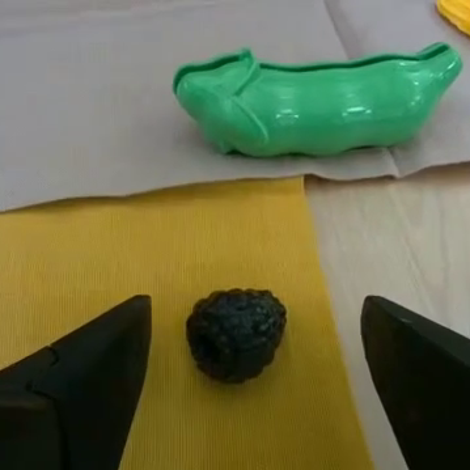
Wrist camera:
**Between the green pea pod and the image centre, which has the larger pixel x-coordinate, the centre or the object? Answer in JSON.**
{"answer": "the object"}

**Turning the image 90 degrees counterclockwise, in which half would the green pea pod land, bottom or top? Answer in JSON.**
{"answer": "top"}

